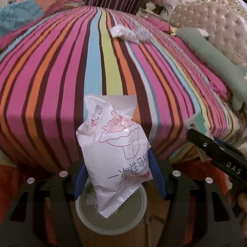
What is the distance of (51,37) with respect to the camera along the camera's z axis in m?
0.23

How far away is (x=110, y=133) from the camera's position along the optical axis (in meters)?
0.09

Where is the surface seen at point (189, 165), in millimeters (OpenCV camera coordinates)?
(260, 164, 389)

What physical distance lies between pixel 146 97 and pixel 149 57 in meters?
0.19

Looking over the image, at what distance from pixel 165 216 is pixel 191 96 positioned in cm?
70.6

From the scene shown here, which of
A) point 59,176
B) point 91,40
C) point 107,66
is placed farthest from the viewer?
point 91,40

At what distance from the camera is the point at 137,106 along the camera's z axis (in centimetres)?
20.2

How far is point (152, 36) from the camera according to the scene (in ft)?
1.18

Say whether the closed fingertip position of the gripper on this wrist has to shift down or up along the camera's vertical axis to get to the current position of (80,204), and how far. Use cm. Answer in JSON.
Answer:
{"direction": "down", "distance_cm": 22.8}

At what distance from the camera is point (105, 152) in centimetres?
8.8

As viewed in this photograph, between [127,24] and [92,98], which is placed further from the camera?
[127,24]

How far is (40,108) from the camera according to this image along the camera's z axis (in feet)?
0.47

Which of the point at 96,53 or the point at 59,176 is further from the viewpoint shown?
the point at 96,53

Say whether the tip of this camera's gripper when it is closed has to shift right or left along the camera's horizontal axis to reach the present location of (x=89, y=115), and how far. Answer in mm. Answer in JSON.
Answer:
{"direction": "left", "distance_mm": 28}

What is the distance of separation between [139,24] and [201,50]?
46.3cm

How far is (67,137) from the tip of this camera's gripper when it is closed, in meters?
0.09

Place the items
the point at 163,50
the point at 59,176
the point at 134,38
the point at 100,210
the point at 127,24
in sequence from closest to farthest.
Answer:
1. the point at 59,176
2. the point at 100,210
3. the point at 134,38
4. the point at 163,50
5. the point at 127,24

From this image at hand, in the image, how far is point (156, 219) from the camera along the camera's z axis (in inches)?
19.84

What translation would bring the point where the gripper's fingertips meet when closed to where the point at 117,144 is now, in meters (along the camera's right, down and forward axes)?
(0.000, -0.019, -0.041)

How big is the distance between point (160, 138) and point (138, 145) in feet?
0.49

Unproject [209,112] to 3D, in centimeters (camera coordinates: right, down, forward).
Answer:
(27.8, -3.6, 30.2)

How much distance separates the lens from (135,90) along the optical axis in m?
0.21

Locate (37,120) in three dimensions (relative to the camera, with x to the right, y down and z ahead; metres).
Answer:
(-0.127, -0.004, 0.140)

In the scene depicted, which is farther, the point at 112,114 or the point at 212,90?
the point at 212,90

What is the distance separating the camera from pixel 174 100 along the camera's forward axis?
0.25m

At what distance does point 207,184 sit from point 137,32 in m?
0.49

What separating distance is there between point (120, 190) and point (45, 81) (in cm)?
19.8
